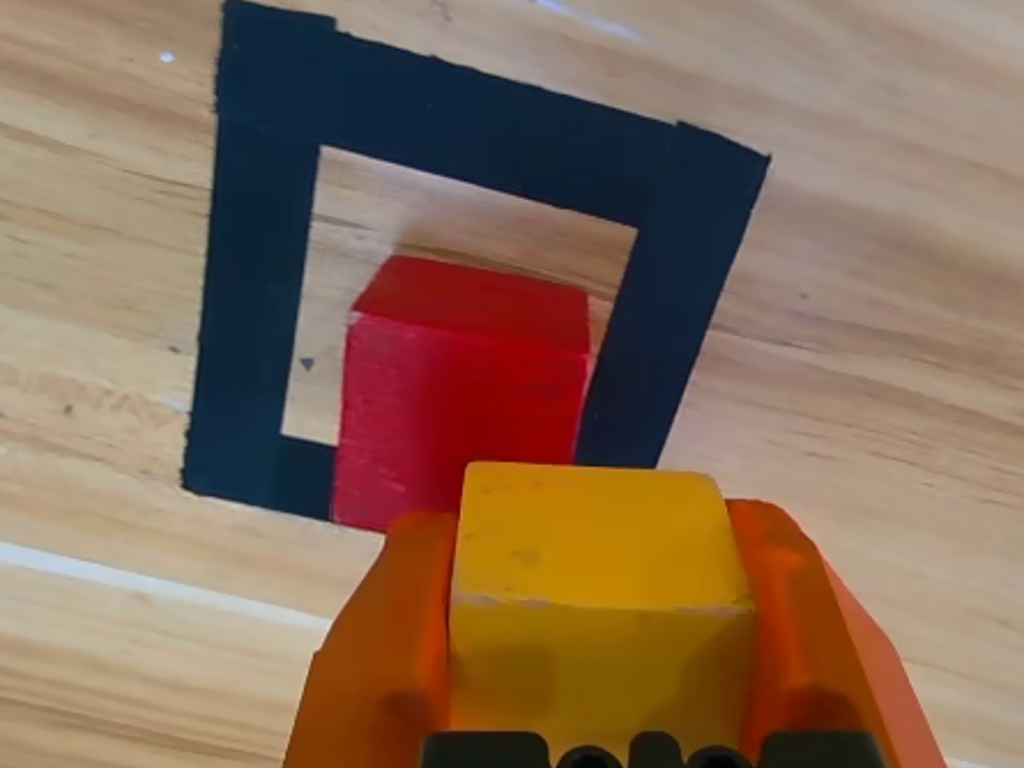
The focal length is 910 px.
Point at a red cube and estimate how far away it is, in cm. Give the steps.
Pixel: (454, 380)
Edges: (341, 388), (584, 408)
Apparent size = √((584 - 341)² + (408 - 388)²) = 244 px
Physical size ≈ 4.0 cm
Distance = focal length × physical size / apparent size = 910 × 4.0 / 244 = 14.9 cm
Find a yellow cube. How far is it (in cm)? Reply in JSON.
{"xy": [601, 571], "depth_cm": 12.3}
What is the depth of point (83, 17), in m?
0.159
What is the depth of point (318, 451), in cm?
20.0
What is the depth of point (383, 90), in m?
0.164
